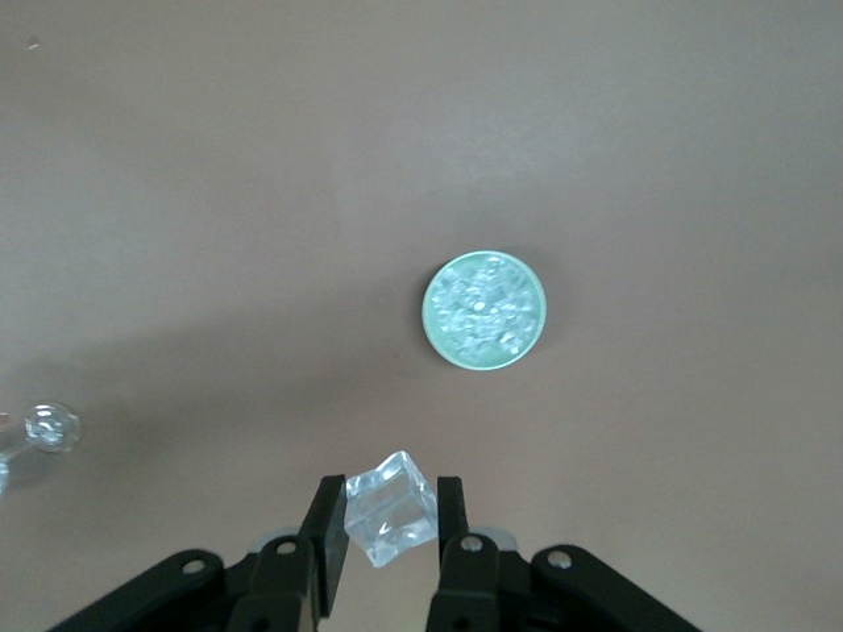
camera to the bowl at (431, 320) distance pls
approx. 58cm

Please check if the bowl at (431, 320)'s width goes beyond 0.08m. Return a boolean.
true

